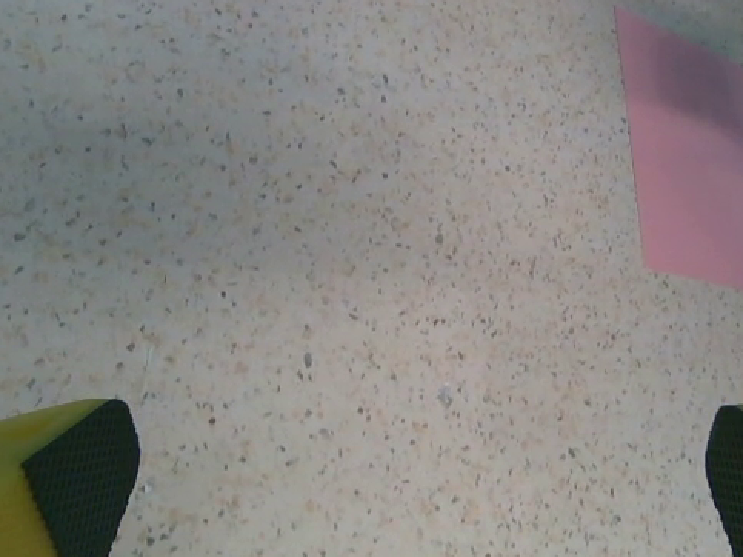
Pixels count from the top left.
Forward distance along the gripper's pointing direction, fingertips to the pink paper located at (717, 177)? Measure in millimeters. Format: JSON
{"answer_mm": 314}
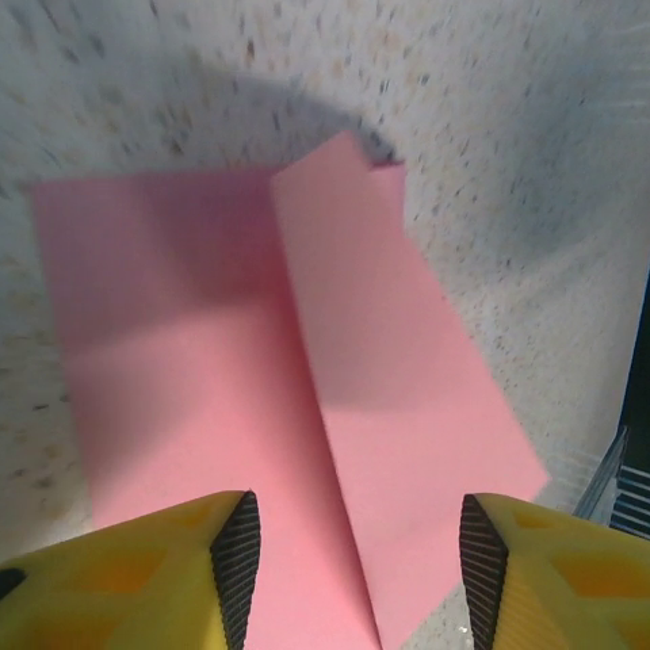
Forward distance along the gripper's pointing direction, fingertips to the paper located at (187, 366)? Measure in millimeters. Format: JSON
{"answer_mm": 22}
